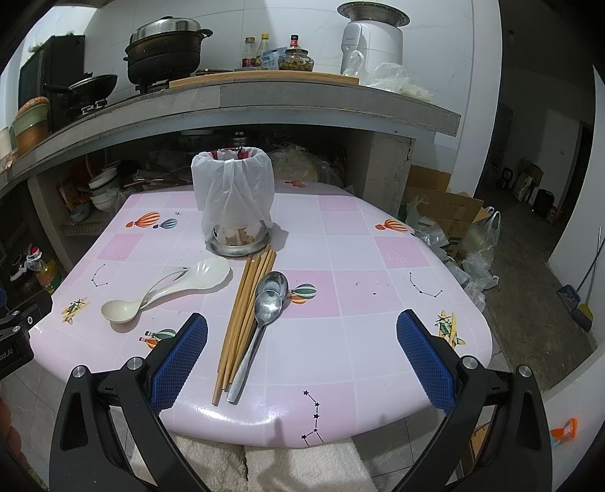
The distance from the pale ladle seen at (x=125, y=309) to the tabletop seen at (x=378, y=341) is 36.5 centimeters.
The distance from the spot at pixel (x=175, y=314) to the spot at pixel (x=295, y=202) is 38.4 centimeters.
Seen from the camera, the pale ladle seen at (x=125, y=309) lies at a depth of 26.6 centimeters.
The distance between the lens and the tabletop seen at (x=378, y=341) is 27.9 centimeters.
The scene depth at the spot at pixel (x=175, y=314) is 29.3 centimeters.
